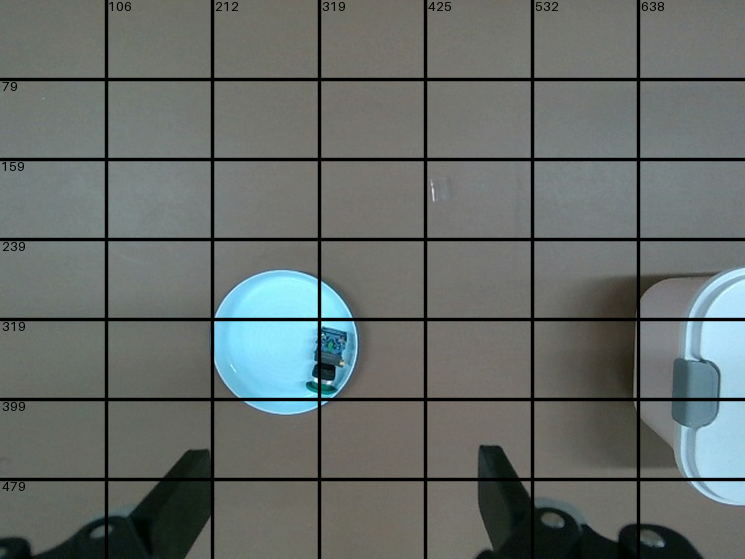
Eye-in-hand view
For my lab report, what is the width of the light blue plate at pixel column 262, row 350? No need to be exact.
approximately 7 inches
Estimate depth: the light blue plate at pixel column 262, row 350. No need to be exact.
approximately 23 inches
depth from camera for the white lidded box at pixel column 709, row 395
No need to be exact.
approximately 17 inches
